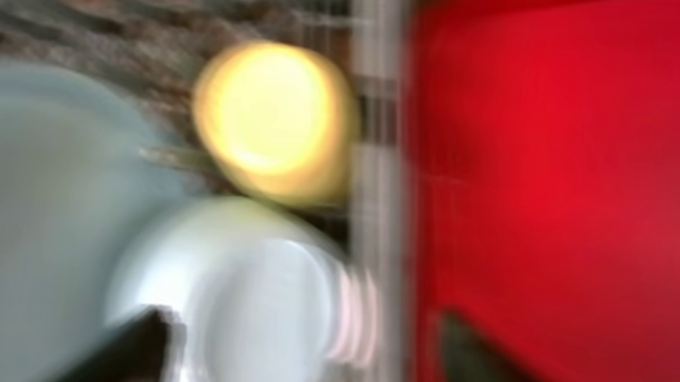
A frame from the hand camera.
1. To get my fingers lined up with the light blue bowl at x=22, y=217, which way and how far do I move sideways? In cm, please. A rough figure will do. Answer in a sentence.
With respect to the gripper tips, the lateral displacement of the light blue bowl is 17 centimetres to the left.
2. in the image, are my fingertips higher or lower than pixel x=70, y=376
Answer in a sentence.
The fingertips are higher in the image.
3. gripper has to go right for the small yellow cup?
no
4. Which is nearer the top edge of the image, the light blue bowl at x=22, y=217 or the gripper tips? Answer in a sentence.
The light blue bowl at x=22, y=217 is nearer the top of the image than the gripper tips.
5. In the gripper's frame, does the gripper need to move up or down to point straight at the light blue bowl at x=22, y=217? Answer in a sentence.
To aim directly at the light blue bowl at x=22, y=217, the end effector must shift, in its own frame, down.
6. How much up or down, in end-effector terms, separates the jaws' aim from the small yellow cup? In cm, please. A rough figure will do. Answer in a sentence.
The TCP, moving up or down in the tool frame to center on the small yellow cup, needs to go 2 centimetres up.
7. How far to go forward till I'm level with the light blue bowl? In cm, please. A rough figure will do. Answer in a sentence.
The light blue bowl lies ahead of the gripper tips, along the gripper axis, by 14 centimetres.
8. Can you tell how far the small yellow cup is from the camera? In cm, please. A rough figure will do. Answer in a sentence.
The range from the camera to the small yellow cup is 17 centimetres.
